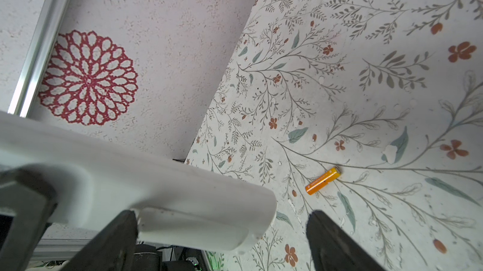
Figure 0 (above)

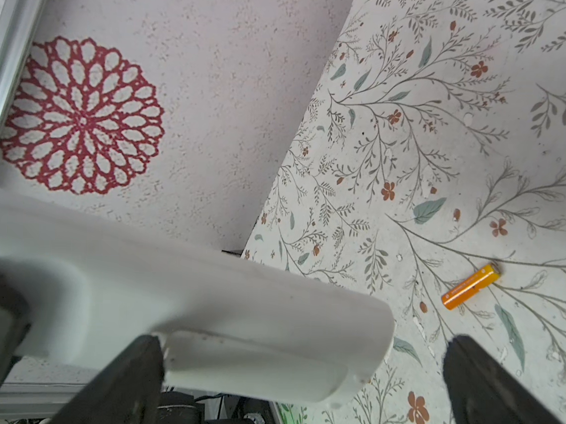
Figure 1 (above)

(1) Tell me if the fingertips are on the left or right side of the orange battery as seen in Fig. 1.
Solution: left
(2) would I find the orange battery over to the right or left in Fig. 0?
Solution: right
